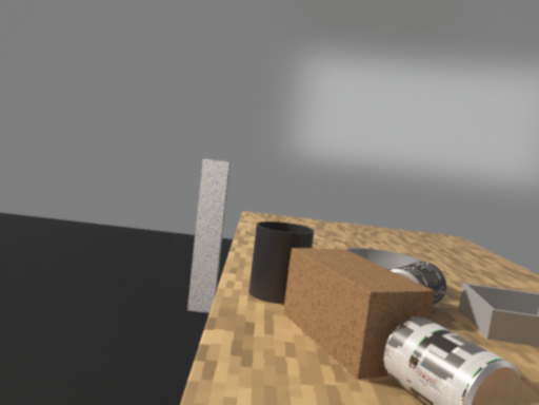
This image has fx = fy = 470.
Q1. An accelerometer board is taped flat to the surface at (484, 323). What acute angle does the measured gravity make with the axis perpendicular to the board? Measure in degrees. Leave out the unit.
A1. 89

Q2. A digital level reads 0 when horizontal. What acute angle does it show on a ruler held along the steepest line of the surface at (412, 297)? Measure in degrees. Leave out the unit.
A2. 89

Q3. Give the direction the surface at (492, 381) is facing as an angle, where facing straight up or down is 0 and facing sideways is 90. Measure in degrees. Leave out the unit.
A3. 90

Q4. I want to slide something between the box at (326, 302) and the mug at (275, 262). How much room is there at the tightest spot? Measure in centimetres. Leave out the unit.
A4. 4

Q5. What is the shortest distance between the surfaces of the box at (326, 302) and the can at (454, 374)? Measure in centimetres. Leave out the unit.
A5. 1

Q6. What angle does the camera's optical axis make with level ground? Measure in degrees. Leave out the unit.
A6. 7

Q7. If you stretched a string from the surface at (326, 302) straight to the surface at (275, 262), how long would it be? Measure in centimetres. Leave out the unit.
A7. 15

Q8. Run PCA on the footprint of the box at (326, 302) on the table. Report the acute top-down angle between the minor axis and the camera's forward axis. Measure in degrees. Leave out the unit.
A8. 66

